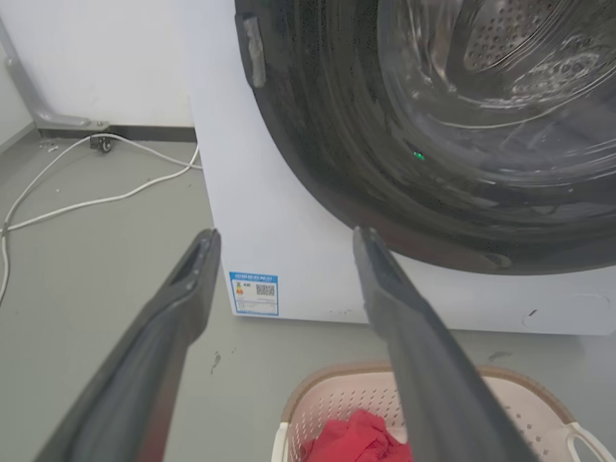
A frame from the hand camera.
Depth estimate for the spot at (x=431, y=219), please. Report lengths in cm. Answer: 33.6 cm
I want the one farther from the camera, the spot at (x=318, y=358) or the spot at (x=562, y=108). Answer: The spot at (x=318, y=358)
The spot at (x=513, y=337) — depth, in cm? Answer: 57.3 cm
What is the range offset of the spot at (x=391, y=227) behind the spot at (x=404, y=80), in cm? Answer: 5.2 cm
